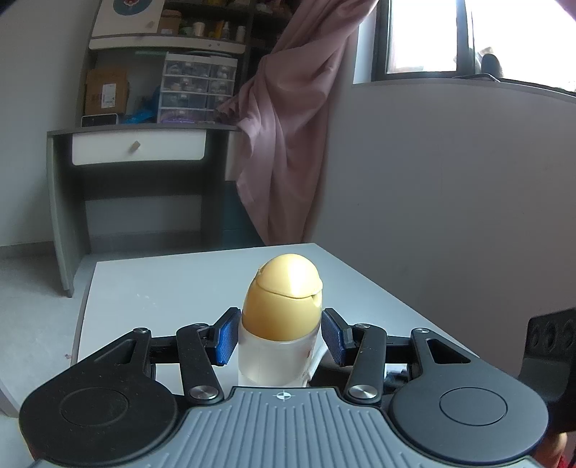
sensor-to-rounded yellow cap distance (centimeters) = 12
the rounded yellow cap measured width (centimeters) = 3
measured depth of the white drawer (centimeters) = 91
